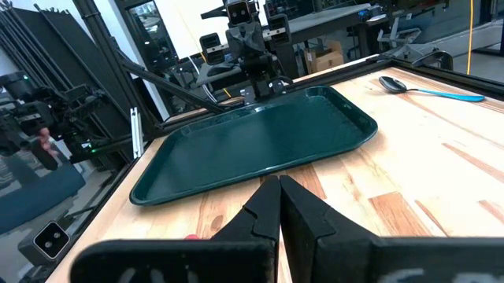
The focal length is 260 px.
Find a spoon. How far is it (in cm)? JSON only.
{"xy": [390, 83], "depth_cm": 57.1}
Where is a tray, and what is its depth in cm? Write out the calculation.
Pixel: (264, 137)
Opposite edges: (144, 171), (361, 110)
Span in the image = √((361 - 144)² + (171 - 110)²) = 225 px
True span ≈ 44.3 cm
Depth = focal length × true span / span in the image = 260 × 44.3 / 225 = 51.2 cm
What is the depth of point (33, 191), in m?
1.580
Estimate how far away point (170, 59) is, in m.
3.232
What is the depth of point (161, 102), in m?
3.739
